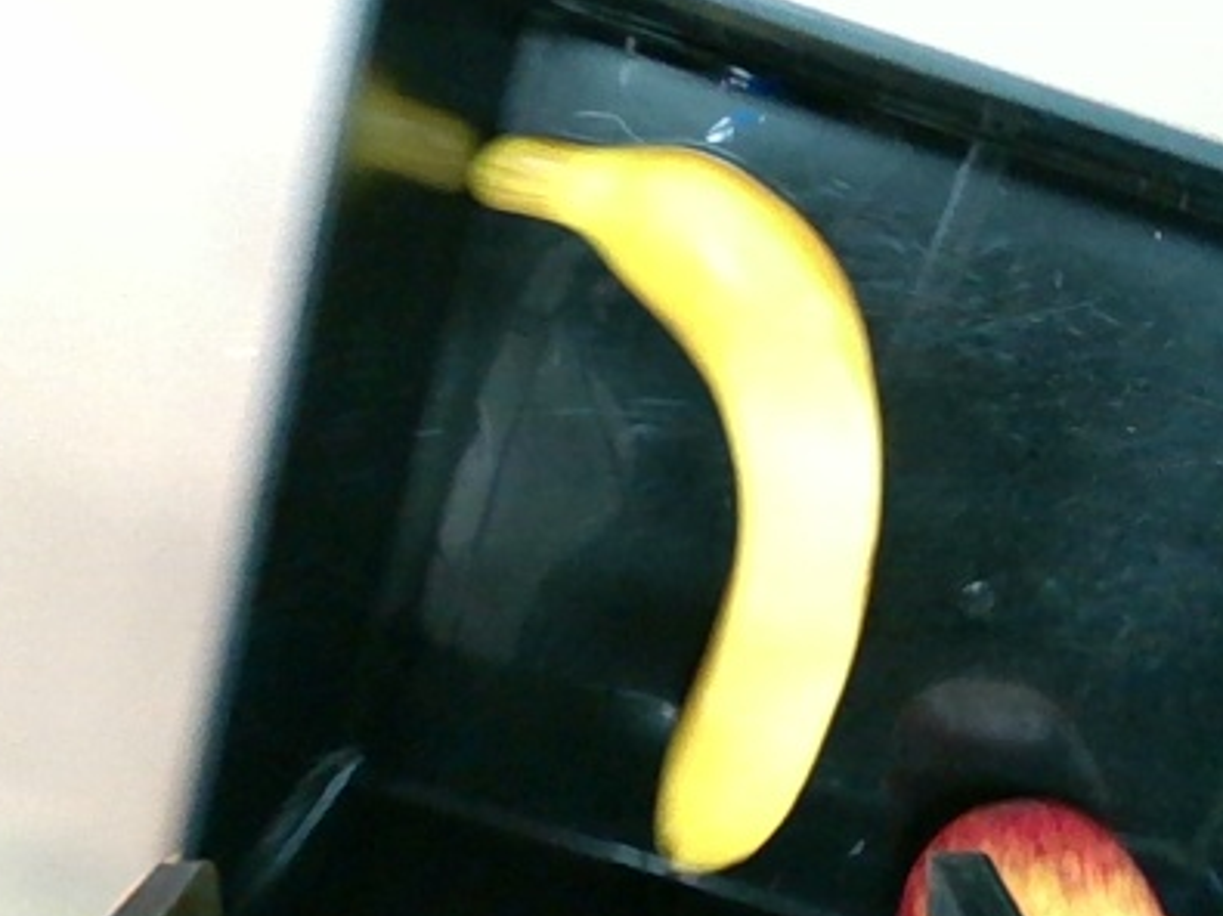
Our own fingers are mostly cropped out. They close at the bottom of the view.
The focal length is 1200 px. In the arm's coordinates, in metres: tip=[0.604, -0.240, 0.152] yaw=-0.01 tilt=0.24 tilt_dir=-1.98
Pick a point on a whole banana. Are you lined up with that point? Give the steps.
Whole banana: at (766, 527)
Where the gripper would land: (672, 486)
Offset right in the image ≈ 0.025 m
Offset up in the image ≈ 0.004 m
Image right, in the arm's axes = (cos(yaw), sin(yaw)) = (cos(-0.01), sin(-0.01)) = (1.000, -0.010)
Image up, in the arm's axes = (-sin(yaw), cos(yaw)) = (0.010, 1.000)
Move = offset right * image right + offset up * image up = 0.025 * (1.000, -0.010) + 0.004 * (0.010, 1.000) = (0.025, 0.004) m
Goal = tip + move = (0.604, -0.240) + (0.025, 0.004) = (0.629, -0.236) m
Length of the move = sqrt(0.025^2 + 0.004^2) = 0.025 m
Lined up (within 0.02 m)? 0.025 >= 0.02, so no
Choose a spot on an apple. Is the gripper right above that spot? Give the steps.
Apple: at (1066, 898)
Where the gripper would land: (672, 486)
Offset right in the image ≈ 0.096 m
Offset up in the image ≈ -0.085 m
Image right, in the arm's axes = (cos(yaw), sin(yaw)) = (cos(-0.01), sin(-0.01)) = (1.000, -0.010)
Image up, in the arm's axes = (-sin(yaw), cos(yaw)) = (0.010, 1.000)
Move = offset right * image right + offset up * image up = 0.096 * (1.000, -0.010) + (-0.085) * (0.010, 1.000) = (0.095, -0.086) m
Goal = tip + move = (0.604, -0.240) + (0.095, -0.086) = (0.699, -0.326) m
Length of the move = sqrt(0.095^2 + (-0.086)^2) = 0.128 m
Lined up (within 0.02 m)? 0.128 >= 0.02, so no
